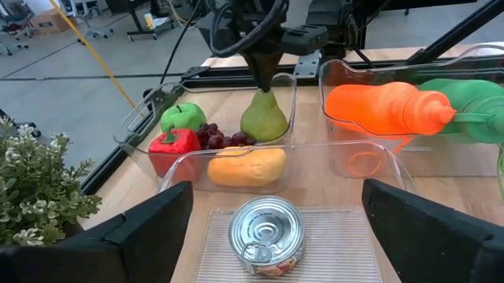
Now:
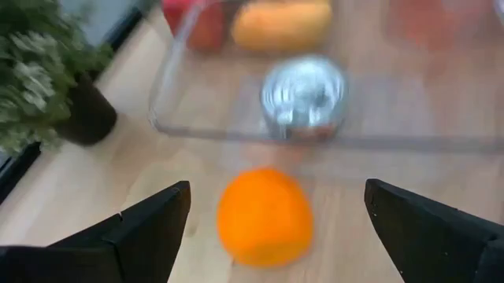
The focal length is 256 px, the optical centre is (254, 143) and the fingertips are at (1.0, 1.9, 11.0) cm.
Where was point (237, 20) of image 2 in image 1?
[210, 164]
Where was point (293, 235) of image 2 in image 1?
out of view
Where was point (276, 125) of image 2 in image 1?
[243, 260]
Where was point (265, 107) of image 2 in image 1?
[234, 243]
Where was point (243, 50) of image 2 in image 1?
[216, 185]
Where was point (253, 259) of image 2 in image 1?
out of view
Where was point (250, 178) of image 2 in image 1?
out of view
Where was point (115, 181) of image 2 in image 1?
out of view
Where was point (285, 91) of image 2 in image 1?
[250, 229]
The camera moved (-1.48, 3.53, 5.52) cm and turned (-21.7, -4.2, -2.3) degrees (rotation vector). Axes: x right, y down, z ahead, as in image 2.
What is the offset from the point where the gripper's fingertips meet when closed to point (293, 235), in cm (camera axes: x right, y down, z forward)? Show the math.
In image 1: out of view, so can't triangulate
Depth ≈ 17.6 cm
Right of the camera = (x - centre x) · depth / focal length = (293 - 254) · 17.6 / 256 = 2.7 cm
Down from the camera = (y - centre y) · depth / focal length = (235 - 143) · 17.6 / 256 = 6.3 cm
Offset = (right, down, depth) - fingertips = (2.7, 6.3, 17.6) - (1.0, 1.9, 11.0) = (1.7, 4.4, 6.6) cm
Between the fingers? no
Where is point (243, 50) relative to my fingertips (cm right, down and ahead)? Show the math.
In image 1: (216, 185)
Lens distortion: small
Without the rotation = (216, 185) rotated by (21.7, 4.2, 2.3) degrees = (235, 86)
Shift in y = 86 - 50 = 36 px
Pixels from centre = 86 - 143 = -57 px
Depth = (focal length · move down - pixels from centre · move ahead) / shift = (256 · 3.53 - (-57) · 5.52) / 36 = (903.68 - (-314.64)) / 36 = 1218.32 / 36 = 33.8 cm
Right of the camera = (x - centre x) · depth / focal length = (243 - 254) · 33.8 / 256 = -1.5 cm
Down from the camera = (y - centre y) · depth / focal length = (50 - 143) · 33.8 / 256 = -12.3 cm
Offset = (right, down, depth) - fingertips = (-1.5, -12.3, 33.8) - (1.0, 1.9, 11.0) = (-2.5, -14.2, 22.8) cm
Between the fingers? no
